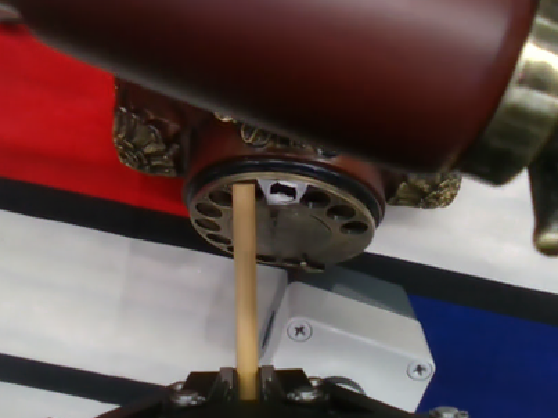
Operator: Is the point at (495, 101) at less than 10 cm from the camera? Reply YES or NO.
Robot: YES.
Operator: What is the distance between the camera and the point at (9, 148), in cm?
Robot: Approx. 35.6 cm.
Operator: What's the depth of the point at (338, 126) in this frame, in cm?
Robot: Approx. 8.2 cm.
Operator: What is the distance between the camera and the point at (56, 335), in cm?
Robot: Approx. 39.4 cm.
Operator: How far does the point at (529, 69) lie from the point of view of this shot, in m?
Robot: Approx. 0.076 m.
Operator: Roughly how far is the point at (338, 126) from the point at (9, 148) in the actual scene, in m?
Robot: Approx. 0.319 m.
